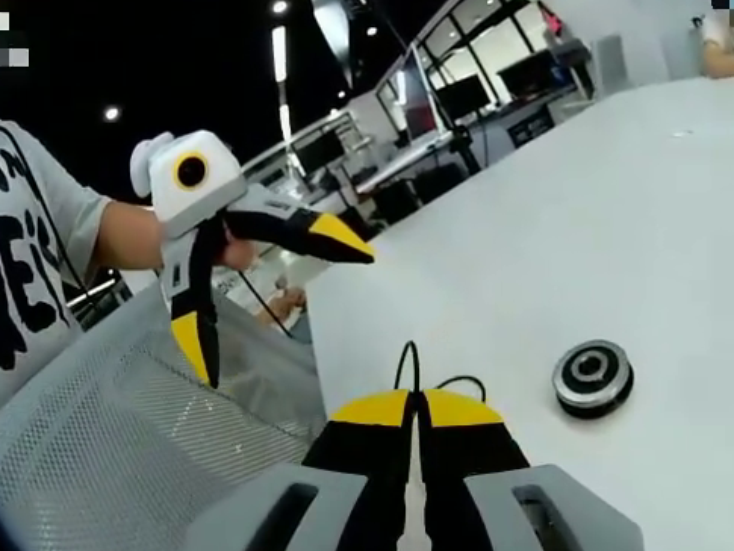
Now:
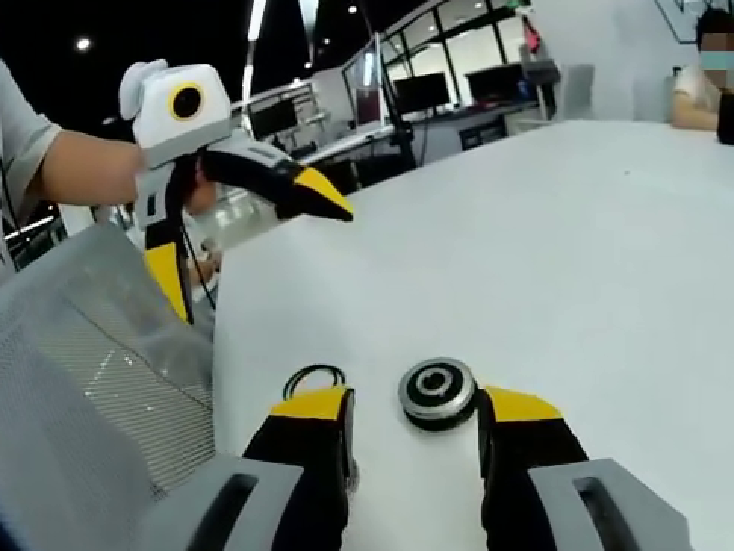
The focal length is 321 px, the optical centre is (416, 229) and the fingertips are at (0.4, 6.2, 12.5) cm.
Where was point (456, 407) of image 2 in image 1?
[614, 391]
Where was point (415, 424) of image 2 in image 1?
[571, 414]
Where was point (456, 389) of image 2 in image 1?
[612, 373]
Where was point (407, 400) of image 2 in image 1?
[564, 389]
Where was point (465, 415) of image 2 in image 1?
[620, 399]
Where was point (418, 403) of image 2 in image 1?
[575, 391]
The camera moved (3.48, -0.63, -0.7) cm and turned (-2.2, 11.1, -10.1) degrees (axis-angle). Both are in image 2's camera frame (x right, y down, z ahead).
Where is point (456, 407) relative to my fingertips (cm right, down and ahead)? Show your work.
In image 1: (614, 391)
Lens distortion: too large to triangulate
Depth by eye ≈ 14.2 cm
Right of the camera ≈ 2.0 cm
Down from the camera ≈ 8.9 cm
From the fingertips = (right, down, depth) - fingertips = (2.0, 8.9, 14.2) - (0.4, 6.2, 12.5) = (1.6, 2.7, 1.7) cm
Between the fingers? no
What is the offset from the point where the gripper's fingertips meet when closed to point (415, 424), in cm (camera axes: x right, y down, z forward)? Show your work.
In image 1: (571, 414)
Lens distortion: too large to triangulate
Depth by eye ≈ 15.1 cm
Right of the camera ≈ 0.0 cm
Down from the camera ≈ 10.6 cm
From the fingertips = (right, down, depth) - fingertips = (0.0, 10.6, 15.1) - (0.4, 6.2, 12.5) = (-0.4, 4.4, 2.6) cm
Between the fingers? no
